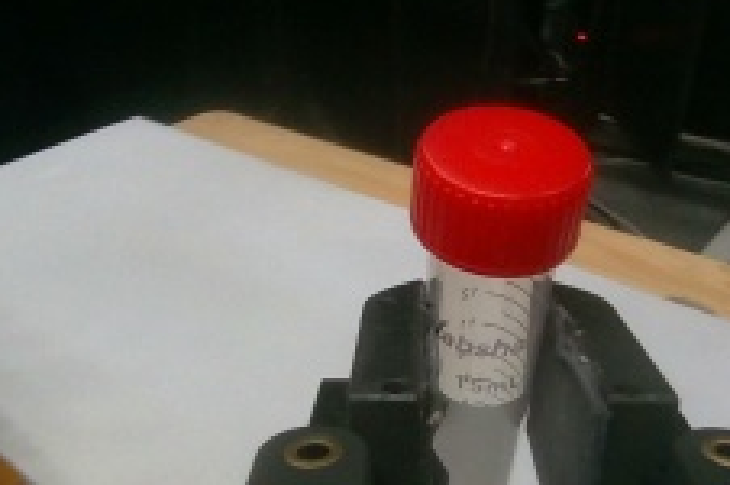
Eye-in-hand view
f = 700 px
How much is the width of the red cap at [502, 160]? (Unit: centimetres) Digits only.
1.7

